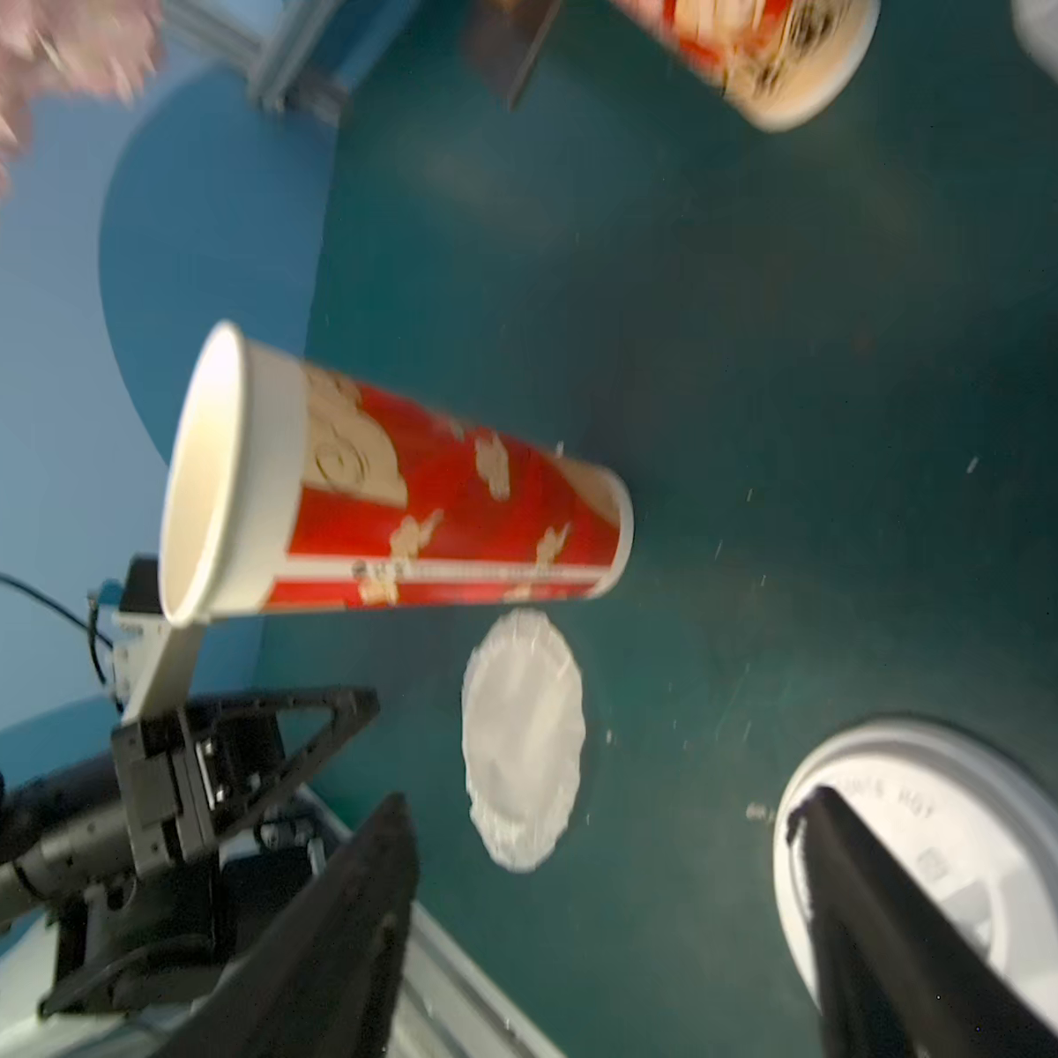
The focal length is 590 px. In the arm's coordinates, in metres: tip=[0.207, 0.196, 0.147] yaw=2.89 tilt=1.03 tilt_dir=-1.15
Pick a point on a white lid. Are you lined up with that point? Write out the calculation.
White lid: at (957, 813)
Spot straight below the gripper: (891, 775)
Offset right in the picture ≈ 0.016 m
Offset up in the picture ≈ -0.007 m
Picture right, in the arm's axes = (cos(yaw), sin(yaw)) = (cos(2.89), sin(2.89)) = (-0.969, 0.249)
Picture up, in the arm's axes = (-sin(yaw), cos(yaw)) = (-0.249, -0.969)
Move = offset right × picture right + offset up × picture up = 0.016 × (-0.969, 0.249) + (-0.007) × (-0.249, -0.969) = (-0.014, 0.011) m
New position = tip + move = (0.207, 0.196) + (-0.014, 0.011) = (0.193, 0.207) m
Length of the move = √((-0.014)² + 0.011²) = 0.018 m
Lined up (within 0.02 m)? 0.018 < 0.02, so yes
